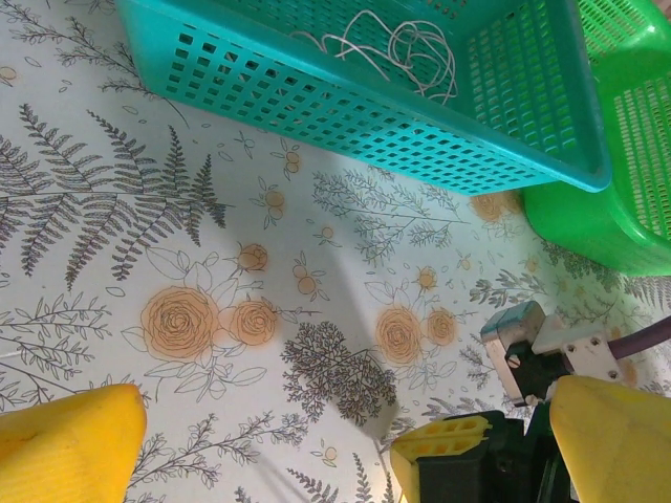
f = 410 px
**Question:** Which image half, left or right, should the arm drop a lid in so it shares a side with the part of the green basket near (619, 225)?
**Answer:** right

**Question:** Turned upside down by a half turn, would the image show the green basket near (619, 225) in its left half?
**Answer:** yes

